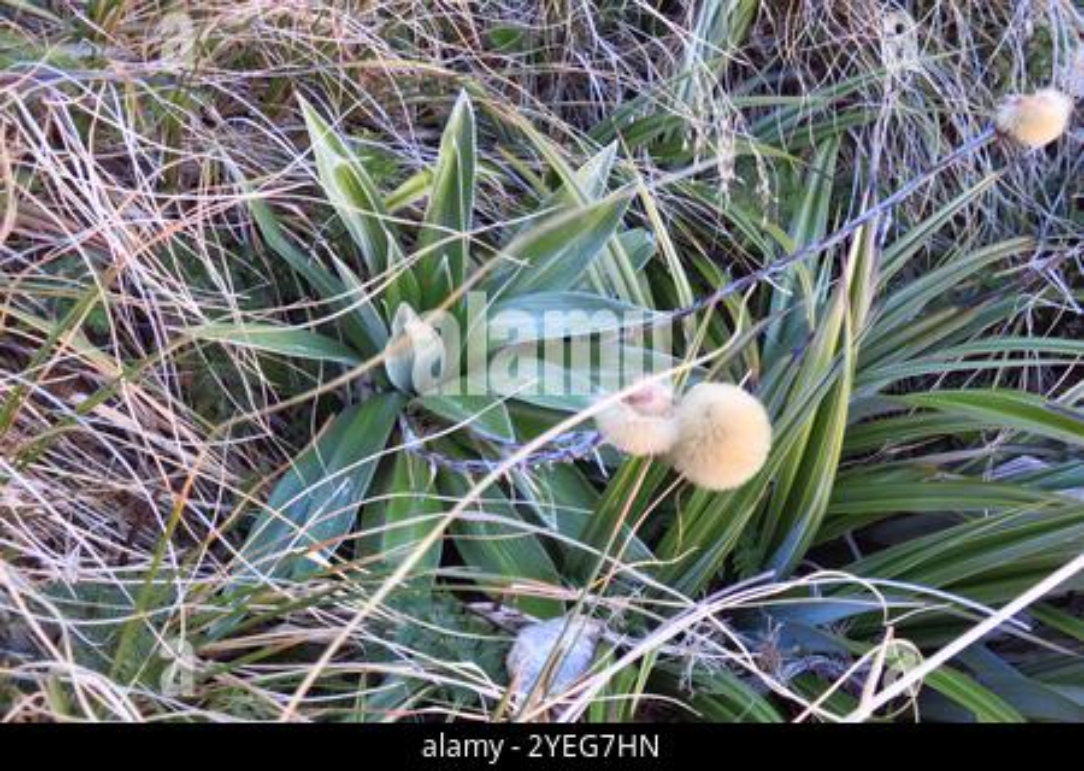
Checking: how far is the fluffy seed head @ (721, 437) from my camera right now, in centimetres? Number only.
76.1
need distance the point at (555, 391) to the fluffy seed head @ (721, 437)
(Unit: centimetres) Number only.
30.8
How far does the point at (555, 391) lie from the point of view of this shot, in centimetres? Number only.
105.9
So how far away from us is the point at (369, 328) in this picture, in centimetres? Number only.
108.1
